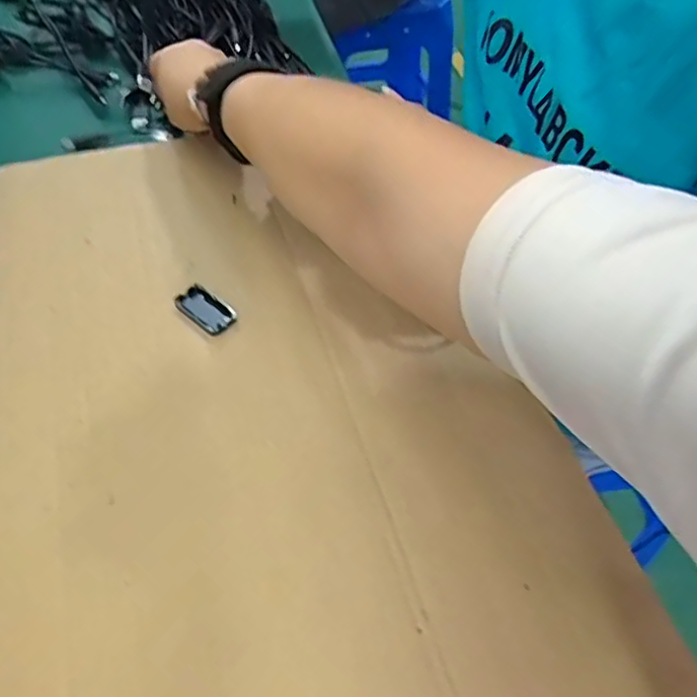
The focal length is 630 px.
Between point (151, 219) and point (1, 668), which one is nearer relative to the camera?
point (1, 668)

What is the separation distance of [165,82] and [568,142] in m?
0.30

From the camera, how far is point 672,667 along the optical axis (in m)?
0.29

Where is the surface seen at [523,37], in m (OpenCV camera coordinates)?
(0.120, -0.212, 0.430)

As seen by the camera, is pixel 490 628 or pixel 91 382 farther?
pixel 91 382

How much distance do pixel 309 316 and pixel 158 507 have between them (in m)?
0.15

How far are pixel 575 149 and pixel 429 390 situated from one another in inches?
6.89

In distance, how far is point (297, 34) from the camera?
64.1cm

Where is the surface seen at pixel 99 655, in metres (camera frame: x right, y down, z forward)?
(-0.115, 0.142, 0.291)

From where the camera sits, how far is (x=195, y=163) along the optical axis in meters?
0.50

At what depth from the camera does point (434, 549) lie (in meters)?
0.32

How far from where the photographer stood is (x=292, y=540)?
0.33m

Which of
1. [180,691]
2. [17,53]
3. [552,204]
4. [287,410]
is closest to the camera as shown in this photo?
[552,204]

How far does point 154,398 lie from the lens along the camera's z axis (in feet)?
1.24

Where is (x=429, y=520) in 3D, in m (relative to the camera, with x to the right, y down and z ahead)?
(0.042, 0.090, 0.328)

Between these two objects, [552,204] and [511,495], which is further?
[511,495]

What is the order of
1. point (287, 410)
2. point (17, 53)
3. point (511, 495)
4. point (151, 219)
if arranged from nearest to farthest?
point (511, 495) → point (287, 410) → point (151, 219) → point (17, 53)

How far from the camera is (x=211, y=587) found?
311mm

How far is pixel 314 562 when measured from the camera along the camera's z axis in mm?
318

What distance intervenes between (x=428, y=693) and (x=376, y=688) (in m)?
0.02

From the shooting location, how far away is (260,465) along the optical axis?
13.85 inches

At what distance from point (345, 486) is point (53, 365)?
19.9 cm

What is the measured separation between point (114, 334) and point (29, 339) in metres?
0.05
